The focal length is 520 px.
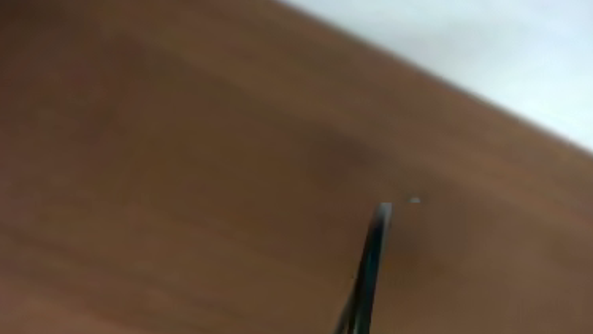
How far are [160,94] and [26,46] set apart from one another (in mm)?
133

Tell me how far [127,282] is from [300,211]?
0.174m

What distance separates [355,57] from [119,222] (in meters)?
0.343

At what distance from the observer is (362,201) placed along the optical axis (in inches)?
22.00

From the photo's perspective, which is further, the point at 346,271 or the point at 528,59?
the point at 528,59

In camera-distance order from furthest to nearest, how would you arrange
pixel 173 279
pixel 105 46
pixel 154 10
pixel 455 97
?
pixel 455 97 → pixel 154 10 → pixel 105 46 → pixel 173 279

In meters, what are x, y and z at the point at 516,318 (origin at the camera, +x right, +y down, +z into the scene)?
(0.242, 0.168, 0.535)

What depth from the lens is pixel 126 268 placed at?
47.1 cm

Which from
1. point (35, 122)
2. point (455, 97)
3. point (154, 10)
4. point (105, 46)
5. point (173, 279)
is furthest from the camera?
point (455, 97)

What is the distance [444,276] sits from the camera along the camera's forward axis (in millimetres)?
539

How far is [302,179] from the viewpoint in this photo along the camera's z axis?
55.4 cm

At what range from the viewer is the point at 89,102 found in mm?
537

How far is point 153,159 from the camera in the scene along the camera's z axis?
525mm

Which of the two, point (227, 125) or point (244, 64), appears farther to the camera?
point (244, 64)

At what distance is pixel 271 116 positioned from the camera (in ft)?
1.908

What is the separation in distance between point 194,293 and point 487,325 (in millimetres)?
304

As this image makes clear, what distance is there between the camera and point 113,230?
484mm

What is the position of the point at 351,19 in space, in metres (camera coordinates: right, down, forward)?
(0.070, -0.186, 0.653)

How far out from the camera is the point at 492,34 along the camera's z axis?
593 millimetres

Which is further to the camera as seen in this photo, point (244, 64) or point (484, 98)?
point (484, 98)

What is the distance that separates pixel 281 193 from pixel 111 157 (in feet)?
0.539

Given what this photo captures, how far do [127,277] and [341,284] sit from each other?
0.642ft

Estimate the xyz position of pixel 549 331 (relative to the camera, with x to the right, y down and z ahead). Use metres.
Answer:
(0.283, 0.185, 0.538)
